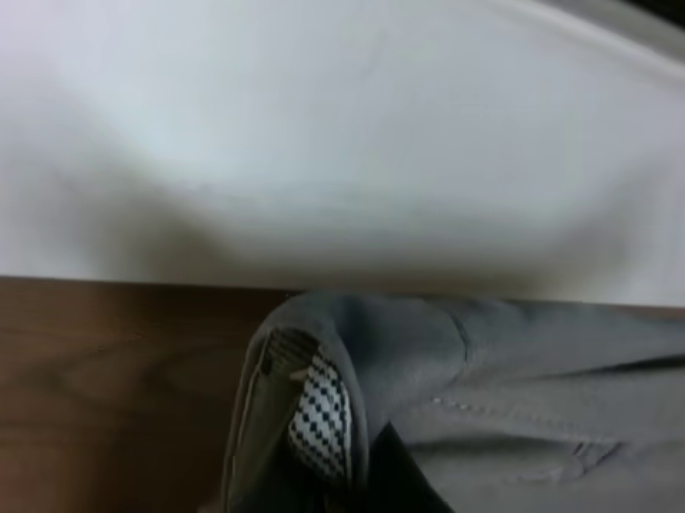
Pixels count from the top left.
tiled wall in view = no
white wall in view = yes
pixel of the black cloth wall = not visible
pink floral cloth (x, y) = pink floral cloth not found
